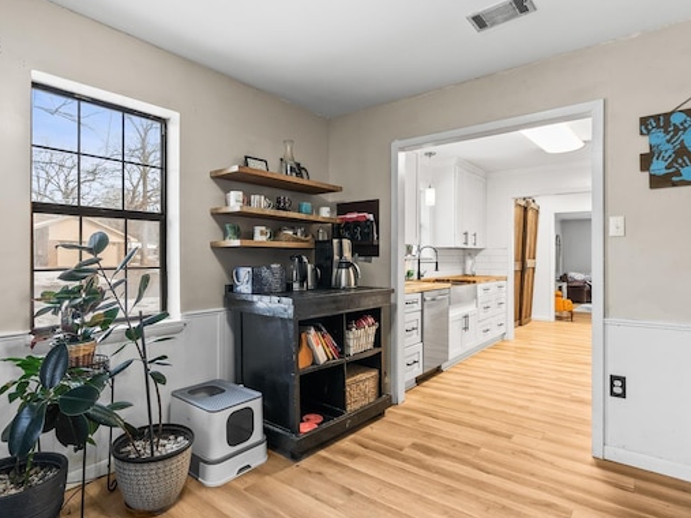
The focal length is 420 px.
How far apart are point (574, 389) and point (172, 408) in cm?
354

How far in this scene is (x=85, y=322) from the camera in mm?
1926

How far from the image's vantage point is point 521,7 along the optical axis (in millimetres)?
2292

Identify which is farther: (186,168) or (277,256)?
(277,256)

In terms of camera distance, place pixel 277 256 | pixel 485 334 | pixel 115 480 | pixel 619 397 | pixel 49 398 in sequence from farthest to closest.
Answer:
pixel 485 334 → pixel 277 256 → pixel 619 397 → pixel 115 480 → pixel 49 398

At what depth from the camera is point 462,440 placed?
2929 millimetres

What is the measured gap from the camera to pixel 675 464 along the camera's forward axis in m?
2.56

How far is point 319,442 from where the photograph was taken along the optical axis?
2.71m

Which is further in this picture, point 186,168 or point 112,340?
point 186,168

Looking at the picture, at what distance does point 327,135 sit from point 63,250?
2.52m

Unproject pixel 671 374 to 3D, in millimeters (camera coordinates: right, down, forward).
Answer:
(1847, 654, 2571)

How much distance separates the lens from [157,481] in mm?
1932

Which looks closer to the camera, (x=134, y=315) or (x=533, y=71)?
(x=134, y=315)

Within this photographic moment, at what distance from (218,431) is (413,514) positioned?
109 centimetres

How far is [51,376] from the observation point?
5.20ft

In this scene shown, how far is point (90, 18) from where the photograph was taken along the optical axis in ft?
7.24

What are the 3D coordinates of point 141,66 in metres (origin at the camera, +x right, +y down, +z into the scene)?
(-1.27, -1.19, 2.46)

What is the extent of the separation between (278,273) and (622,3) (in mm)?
2513

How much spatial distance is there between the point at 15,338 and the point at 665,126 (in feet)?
12.1

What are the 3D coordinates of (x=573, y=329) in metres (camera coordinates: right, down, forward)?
(3.60, 1.11, 7.04)

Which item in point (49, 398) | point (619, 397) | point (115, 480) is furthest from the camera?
point (619, 397)

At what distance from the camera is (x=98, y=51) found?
2256mm

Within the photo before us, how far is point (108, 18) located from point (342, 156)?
2.15 metres
